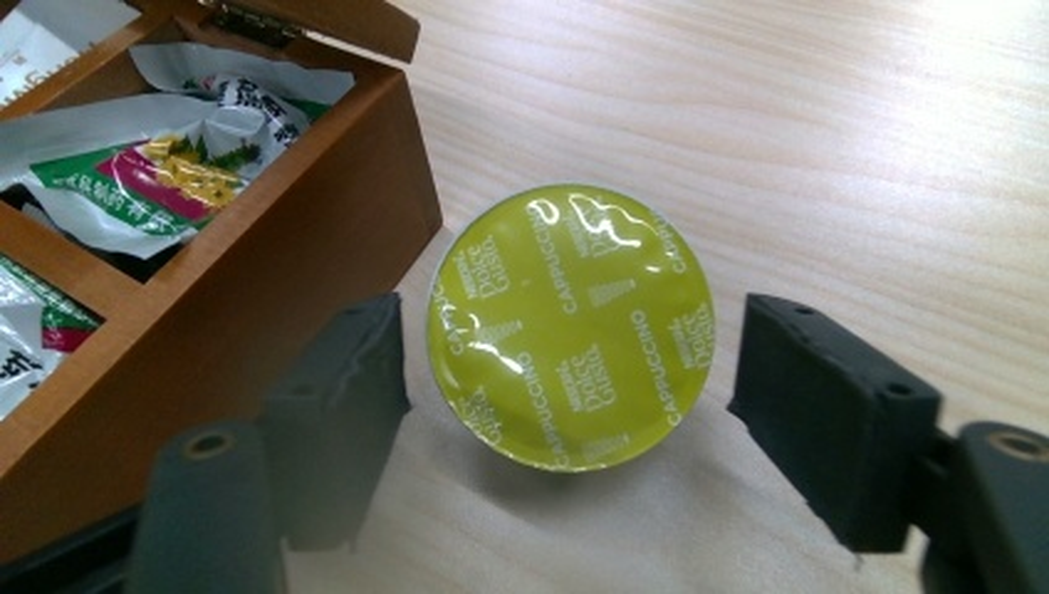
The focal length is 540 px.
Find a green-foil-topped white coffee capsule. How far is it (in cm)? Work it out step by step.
Pixel: (570, 337)
Opposite edges: (470, 227), (671, 428)
Size in pixels = √((671 - 470)² + (428 - 227)²) = 284 px
Physical size ≈ 4.7 cm
Depth = focal length × physical size / size in pixels = 540 × 4.7 / 284 = 8.9 cm
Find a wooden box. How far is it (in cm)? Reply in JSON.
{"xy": [322, 233], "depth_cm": 10.9}
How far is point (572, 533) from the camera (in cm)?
11.4
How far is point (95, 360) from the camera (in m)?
0.079
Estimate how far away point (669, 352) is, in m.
0.087
